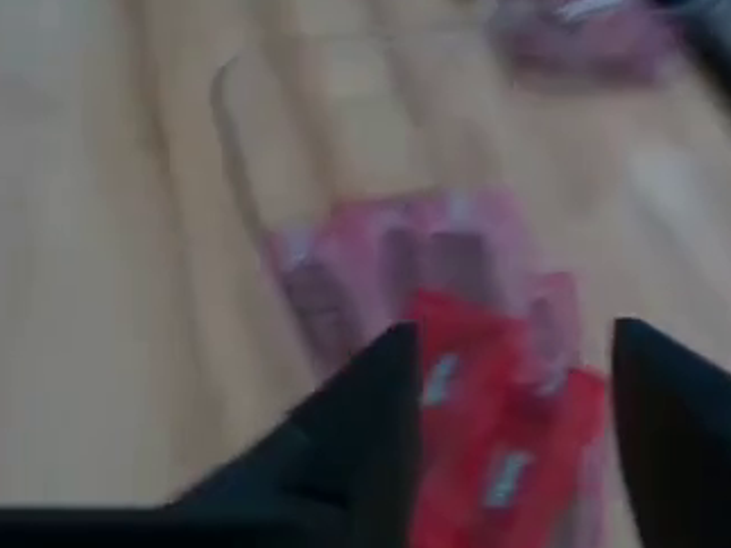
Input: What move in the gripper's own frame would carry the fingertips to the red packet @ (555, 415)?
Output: 43 millimetres right, 132 millimetres down and 172 millimetres forward
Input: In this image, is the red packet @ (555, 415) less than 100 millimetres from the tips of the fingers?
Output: No
